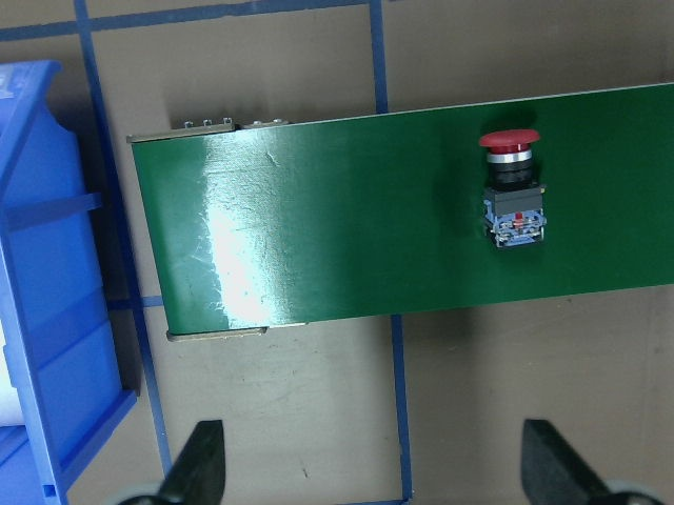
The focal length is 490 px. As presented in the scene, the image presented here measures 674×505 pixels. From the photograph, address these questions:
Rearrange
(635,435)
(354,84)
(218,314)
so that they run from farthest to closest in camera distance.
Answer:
(635,435) > (354,84) > (218,314)

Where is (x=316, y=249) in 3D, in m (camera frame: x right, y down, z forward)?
(-0.018, -0.004, 0.371)

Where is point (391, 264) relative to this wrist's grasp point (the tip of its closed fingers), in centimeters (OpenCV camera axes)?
(2.7, -5.0, 21.3)

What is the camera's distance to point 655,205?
1.190 ft

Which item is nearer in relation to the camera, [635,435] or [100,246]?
[100,246]

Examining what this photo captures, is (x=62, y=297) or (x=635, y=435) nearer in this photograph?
(x=62, y=297)

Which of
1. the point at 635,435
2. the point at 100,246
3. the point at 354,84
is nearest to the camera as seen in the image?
the point at 354,84

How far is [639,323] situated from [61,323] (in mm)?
502

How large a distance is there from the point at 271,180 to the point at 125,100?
0.526 ft

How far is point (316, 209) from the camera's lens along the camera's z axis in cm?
36.5

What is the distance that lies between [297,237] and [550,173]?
0.630 feet

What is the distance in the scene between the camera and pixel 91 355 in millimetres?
415

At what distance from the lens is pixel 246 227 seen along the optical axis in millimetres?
368

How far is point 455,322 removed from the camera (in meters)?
0.46

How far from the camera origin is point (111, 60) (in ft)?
1.33

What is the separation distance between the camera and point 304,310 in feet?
1.25

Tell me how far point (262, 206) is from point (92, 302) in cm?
18.5

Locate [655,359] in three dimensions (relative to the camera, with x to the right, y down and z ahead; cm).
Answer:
(30.2, 10.0, 46.6)

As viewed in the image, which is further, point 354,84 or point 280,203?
point 354,84

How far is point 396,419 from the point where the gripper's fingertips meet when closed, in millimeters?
339

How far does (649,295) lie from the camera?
0.45 meters

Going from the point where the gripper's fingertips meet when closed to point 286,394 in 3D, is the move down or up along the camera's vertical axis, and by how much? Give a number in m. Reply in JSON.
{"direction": "down", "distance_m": 0.078}

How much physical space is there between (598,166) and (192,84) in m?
0.33

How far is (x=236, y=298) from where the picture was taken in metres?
0.38

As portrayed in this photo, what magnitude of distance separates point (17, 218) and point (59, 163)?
85 millimetres

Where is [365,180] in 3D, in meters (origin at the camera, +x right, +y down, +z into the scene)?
(0.019, -0.055, 0.359)

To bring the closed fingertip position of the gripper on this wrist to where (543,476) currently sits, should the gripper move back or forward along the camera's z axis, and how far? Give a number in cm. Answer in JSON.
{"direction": "back", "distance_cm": 3.1}
